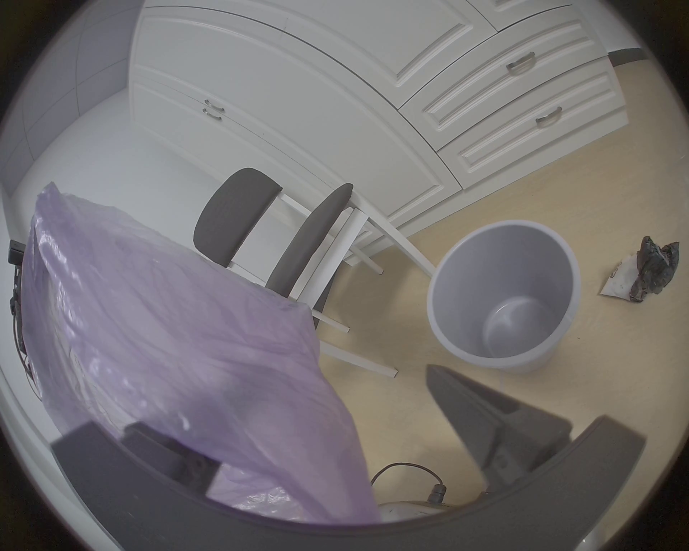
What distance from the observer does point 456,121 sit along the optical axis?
15.86 inches

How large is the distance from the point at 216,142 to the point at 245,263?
67.4 centimetres

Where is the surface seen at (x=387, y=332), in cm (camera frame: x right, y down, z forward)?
(15.9, 20.9, 66.6)

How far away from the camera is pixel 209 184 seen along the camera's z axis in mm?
837

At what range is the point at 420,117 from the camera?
0.432m

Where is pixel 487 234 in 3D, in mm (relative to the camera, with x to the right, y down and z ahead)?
(247, -72, 269)

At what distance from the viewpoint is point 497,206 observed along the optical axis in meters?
0.512

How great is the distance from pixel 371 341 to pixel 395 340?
12.5 cm

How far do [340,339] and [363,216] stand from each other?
0.647 meters

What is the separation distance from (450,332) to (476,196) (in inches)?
23.89

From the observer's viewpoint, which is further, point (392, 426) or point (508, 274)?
point (392, 426)

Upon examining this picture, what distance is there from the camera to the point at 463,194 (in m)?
0.603

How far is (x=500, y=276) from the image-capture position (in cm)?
31.6

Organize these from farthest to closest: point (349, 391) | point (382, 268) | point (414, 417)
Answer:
point (382, 268)
point (349, 391)
point (414, 417)

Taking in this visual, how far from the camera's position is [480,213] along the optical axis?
56.9 centimetres

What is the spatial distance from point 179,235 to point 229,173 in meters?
0.437

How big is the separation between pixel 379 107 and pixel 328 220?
0.429 metres

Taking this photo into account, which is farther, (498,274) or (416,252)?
(416,252)

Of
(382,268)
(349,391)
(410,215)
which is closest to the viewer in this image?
(349,391)

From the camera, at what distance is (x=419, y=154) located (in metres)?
0.534

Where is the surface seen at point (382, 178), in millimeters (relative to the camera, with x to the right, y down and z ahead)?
(145, -373, 652)

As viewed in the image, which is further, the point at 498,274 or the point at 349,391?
the point at 349,391

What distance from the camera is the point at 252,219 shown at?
0.639m
